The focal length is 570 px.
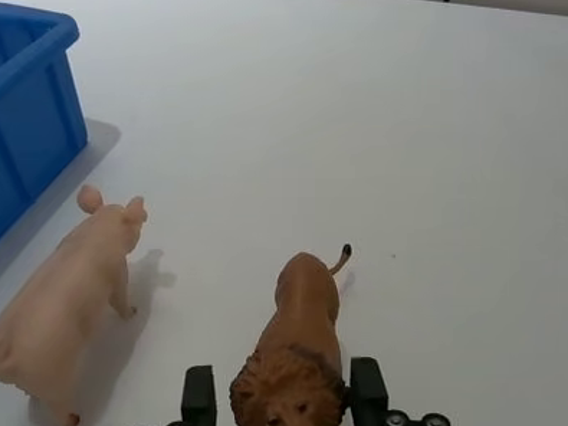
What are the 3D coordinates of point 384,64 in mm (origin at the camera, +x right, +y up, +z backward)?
(69, 102, -394)

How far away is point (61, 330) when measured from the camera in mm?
189

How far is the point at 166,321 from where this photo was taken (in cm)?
24.2

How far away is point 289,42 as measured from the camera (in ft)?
1.375

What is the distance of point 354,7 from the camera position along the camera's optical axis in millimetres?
456

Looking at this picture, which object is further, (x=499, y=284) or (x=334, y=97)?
(x=334, y=97)

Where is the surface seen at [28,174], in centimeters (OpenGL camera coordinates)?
(-13.1, 1.9, -28.5)

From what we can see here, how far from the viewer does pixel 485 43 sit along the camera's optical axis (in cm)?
41.2

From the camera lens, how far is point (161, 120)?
35.2 centimetres

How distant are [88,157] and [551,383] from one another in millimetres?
261

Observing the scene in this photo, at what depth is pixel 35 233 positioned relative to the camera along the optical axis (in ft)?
0.917

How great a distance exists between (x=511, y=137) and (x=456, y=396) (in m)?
0.176

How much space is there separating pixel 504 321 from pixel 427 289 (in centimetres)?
3.4

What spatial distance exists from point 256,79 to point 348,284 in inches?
7.15

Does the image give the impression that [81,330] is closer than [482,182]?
Yes

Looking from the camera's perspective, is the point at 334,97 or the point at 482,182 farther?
the point at 334,97

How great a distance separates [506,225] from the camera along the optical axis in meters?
0.281

